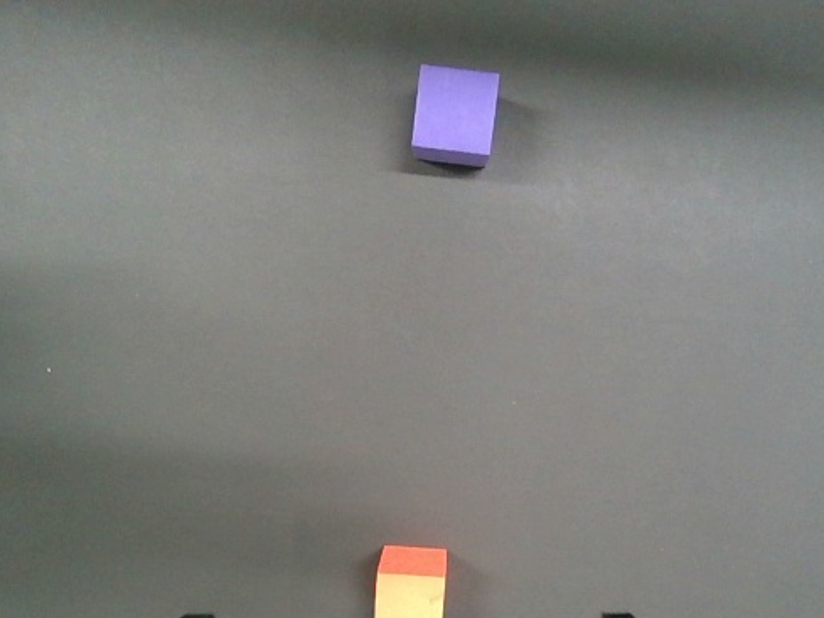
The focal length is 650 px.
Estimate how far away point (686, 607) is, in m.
0.634
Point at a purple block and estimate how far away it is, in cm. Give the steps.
Location: (459, 111)
Edges: (413, 112), (493, 122)
Size in the image = sqrt((493 - 413)^2 + (122 - 112)^2) = 81 px
True size: about 6.3 cm
Depth = focal length * true size / size in the image = 650 * 6.3 / 81 = 50.6 cm
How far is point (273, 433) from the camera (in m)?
0.609
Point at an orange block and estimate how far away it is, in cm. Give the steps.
Location: (410, 595)
Edges: (375, 591), (445, 596)
Size in the image = sqrt((445 - 375)^2 + (596 - 591)^2) = 70 px
True size: about 6.2 cm
Depth = focal length * true size / size in the image = 650 * 6.2 / 70 = 57.6 cm
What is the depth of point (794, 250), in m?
0.567
